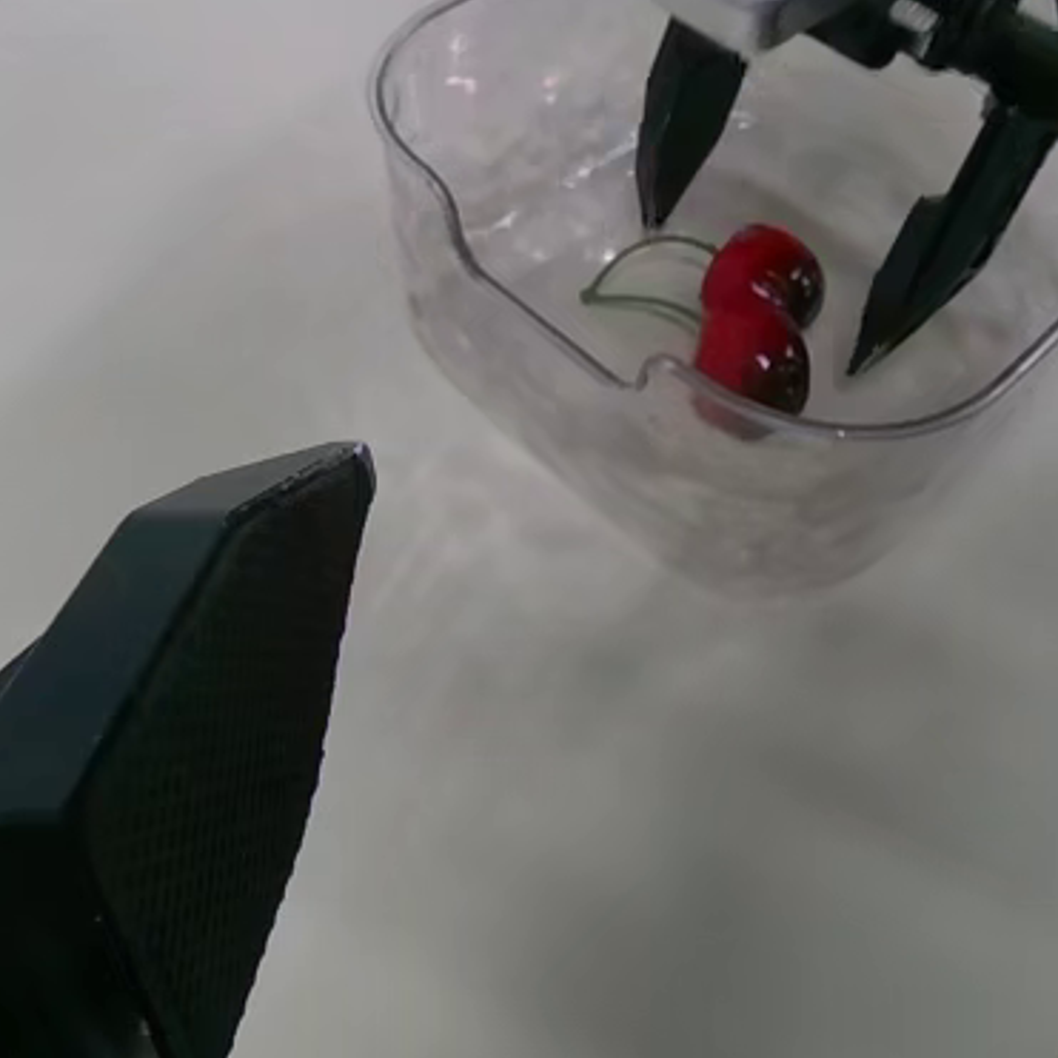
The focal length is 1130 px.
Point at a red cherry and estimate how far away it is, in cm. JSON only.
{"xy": [768, 266], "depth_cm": 28.9}
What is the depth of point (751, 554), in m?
0.258
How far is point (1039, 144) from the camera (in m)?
0.245
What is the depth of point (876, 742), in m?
0.235
